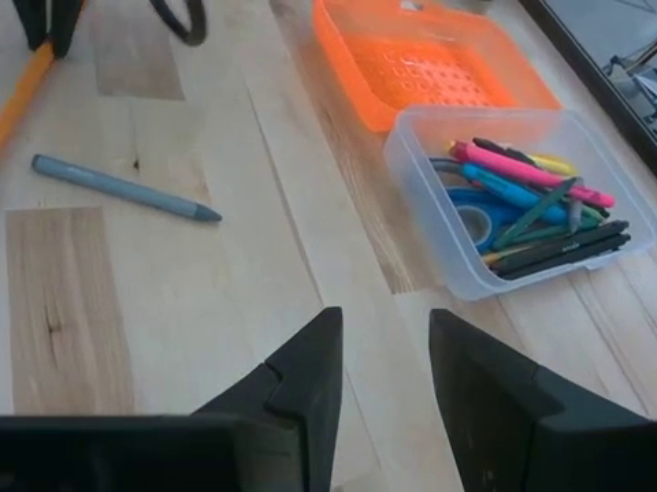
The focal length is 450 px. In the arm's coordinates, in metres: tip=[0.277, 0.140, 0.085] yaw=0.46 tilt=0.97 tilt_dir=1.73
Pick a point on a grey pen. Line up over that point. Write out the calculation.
Grey pen: at (47, 164)
Going straight down, the gripper lands at: (268, 409)
Offset right in the image: about -0.116 m
Offset up in the image: about 0.099 m
Image right, in the arm's axes = (cos(yaw), sin(yaw)) = (cos(0.46), sin(0.46)) = (0.896, 0.444)
Image up, in the arm's axes = (-sin(yaw), cos(yaw)) = (-0.444, 0.896)
Move = offset right * image right + offset up * image up = -0.116 * (0.896, 0.444) + 0.099 * (-0.444, 0.896) = (-0.148, 0.037) m
Goal = tip + move = (0.277, 0.140) + (-0.148, 0.037) = (0.129, 0.177) m
Distance to move = sqrt((-0.148)^2 + 0.037^2) = 0.153 m
Lined up before the move (within 0.02 m)? 0.153 >= 0.02, so no
